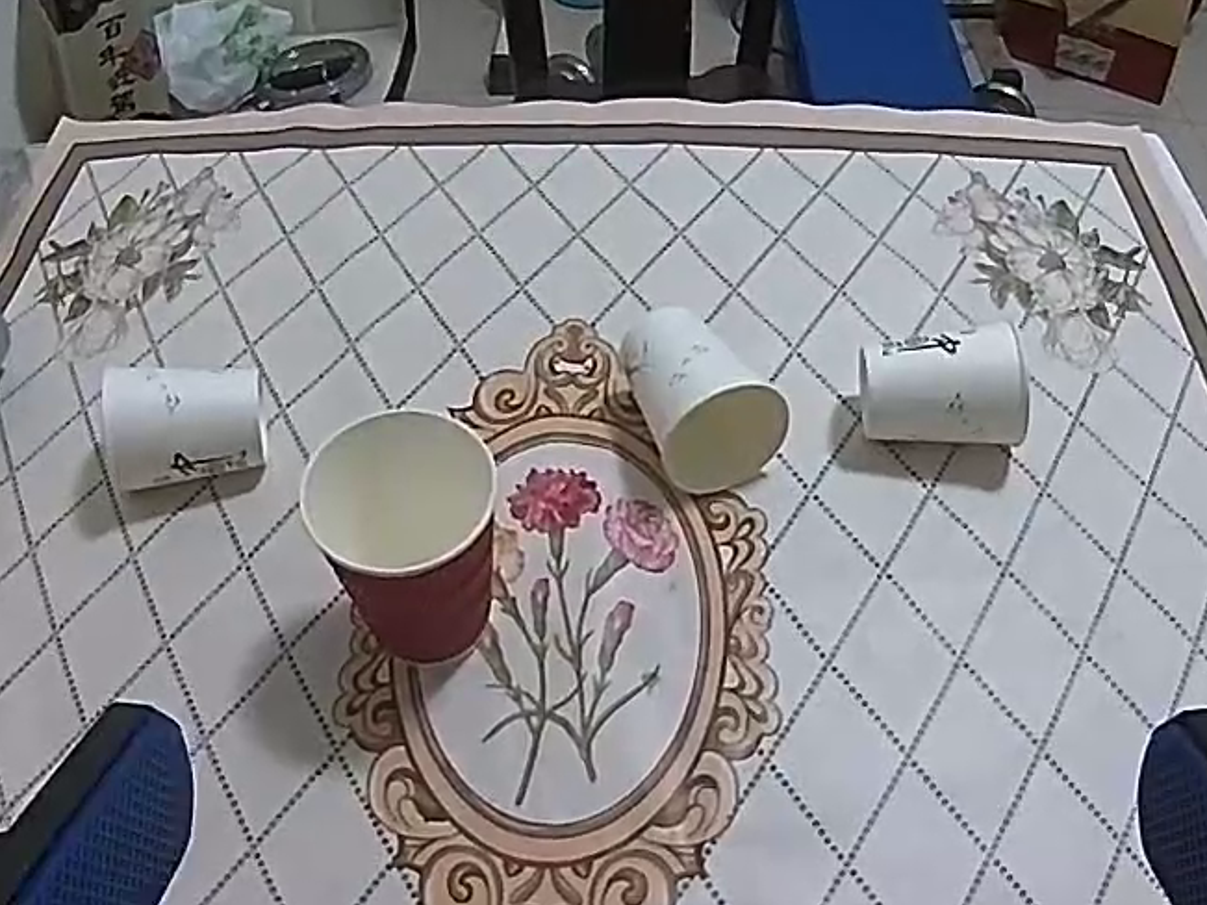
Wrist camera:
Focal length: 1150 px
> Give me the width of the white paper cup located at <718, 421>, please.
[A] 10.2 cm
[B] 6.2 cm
B
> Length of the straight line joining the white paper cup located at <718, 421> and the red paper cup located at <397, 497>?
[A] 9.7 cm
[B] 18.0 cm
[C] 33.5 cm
B
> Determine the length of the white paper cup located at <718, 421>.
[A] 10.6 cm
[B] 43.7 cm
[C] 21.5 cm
A
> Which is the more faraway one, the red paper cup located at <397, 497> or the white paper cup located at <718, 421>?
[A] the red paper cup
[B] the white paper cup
B
